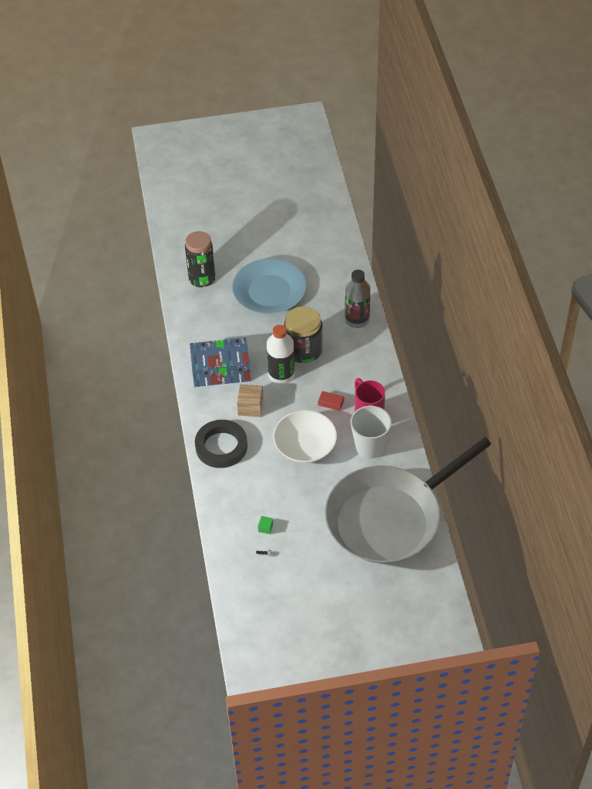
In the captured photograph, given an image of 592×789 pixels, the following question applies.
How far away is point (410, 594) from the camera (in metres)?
2.948

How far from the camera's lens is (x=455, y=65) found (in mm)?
5058

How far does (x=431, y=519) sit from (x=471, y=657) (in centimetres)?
61.3

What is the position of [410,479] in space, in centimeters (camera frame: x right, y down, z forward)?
(24.4, 18.1, 308.0)

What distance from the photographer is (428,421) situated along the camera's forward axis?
3.911 m

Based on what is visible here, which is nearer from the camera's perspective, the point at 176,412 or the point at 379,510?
the point at 379,510

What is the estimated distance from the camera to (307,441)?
3182 mm

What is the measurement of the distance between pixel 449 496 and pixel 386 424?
708mm

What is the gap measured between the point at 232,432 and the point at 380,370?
37.8 cm

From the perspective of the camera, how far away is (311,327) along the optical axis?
3.246 m

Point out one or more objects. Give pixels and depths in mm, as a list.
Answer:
- bottle (280, 356): 3208 mm
- pan (388, 509): 3070 mm

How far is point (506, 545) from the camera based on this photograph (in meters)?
3.205

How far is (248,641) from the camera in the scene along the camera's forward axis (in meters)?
2.890

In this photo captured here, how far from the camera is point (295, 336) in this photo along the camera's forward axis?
3253 millimetres

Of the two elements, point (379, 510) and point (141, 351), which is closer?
point (379, 510)

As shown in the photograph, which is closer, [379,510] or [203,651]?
[379,510]

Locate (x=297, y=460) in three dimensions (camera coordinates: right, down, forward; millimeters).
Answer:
(4, 142, 3111)

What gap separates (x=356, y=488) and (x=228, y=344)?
1.511 feet
